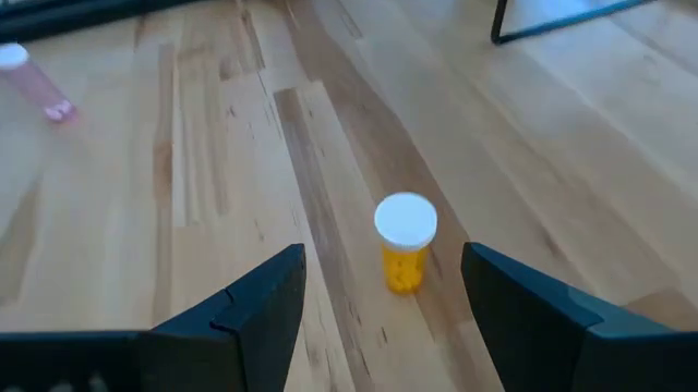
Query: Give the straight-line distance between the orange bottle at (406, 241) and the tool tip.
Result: 0.034 metres
